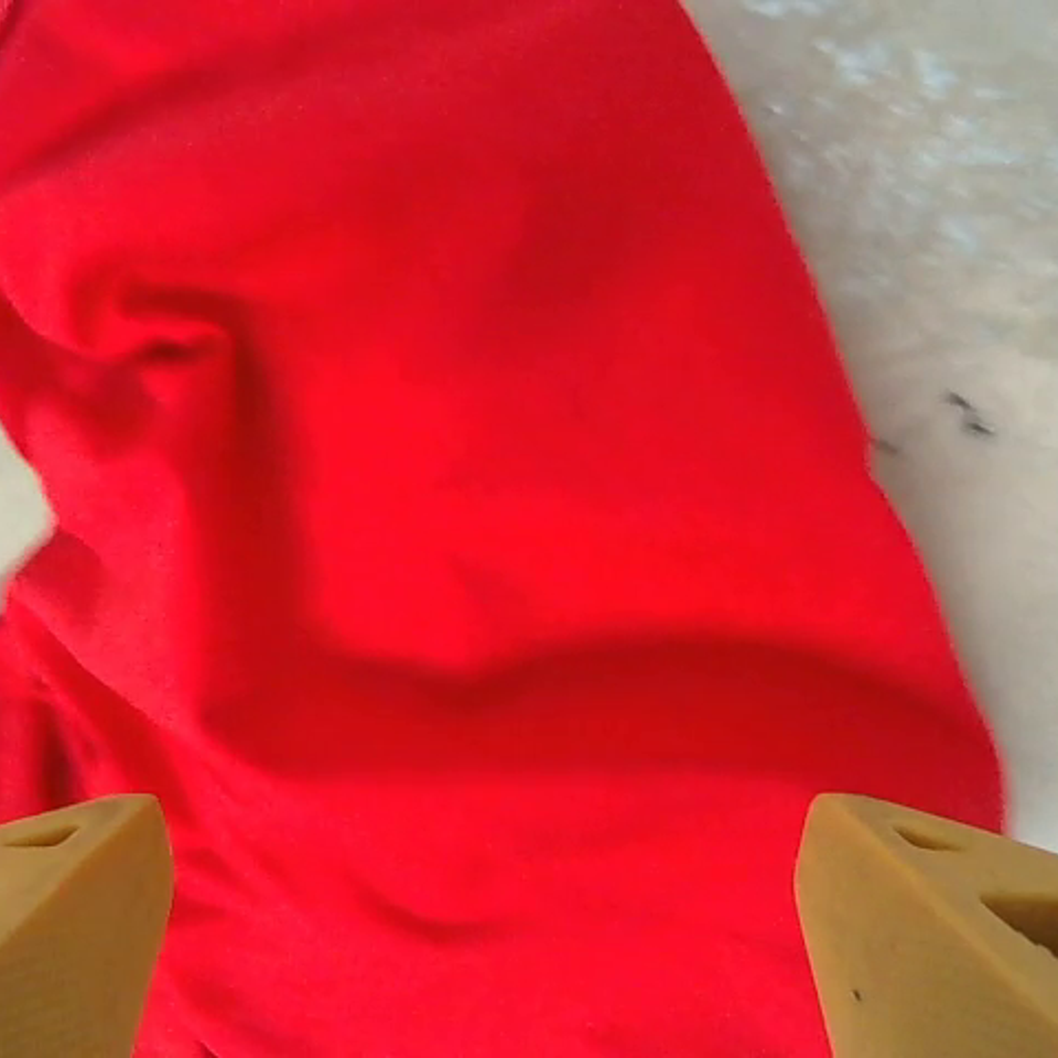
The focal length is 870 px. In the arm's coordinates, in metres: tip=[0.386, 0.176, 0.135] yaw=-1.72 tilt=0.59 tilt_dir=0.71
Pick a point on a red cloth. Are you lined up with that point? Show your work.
Red cloth: pixel (439, 486)
Going straight down, the gripper lands at: (681, 662)
Offset right in the picture ≈ -0.044 m
Offset up in the picture ≈ 0.034 m
Picture right, in the arm's axes = (cos(yaw), sin(yaw)) = (cos(-1.72), sin(-1.72)) = (-0.149, -0.989)
Picture up, in the arm's axes = (-sin(yaw), cos(yaw)) = (0.989, -0.149)
Move = offset right × picture right + offset up × picture up = -0.044 × (-0.149, -0.989) + 0.034 × (0.989, -0.149) = (0.040, 0.038) m
New position = tip + move = (0.386, 0.176) + (0.040, 0.038) = (0.426, 0.214) m
Length of the move = √(0.040² + 0.038²) = 0.055 m
Lined up (within 0.02 m)? 0.055 ≥ 0.02, so no
